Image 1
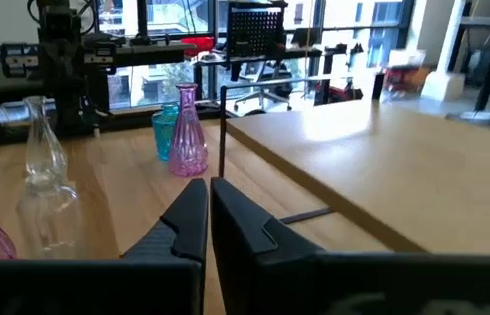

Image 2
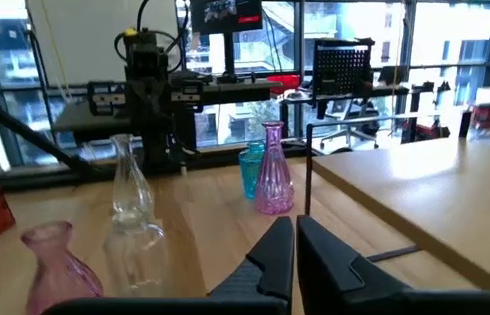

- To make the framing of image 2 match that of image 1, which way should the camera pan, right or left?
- Right
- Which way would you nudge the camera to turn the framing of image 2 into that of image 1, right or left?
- Right
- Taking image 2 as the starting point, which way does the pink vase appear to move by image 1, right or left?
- Left
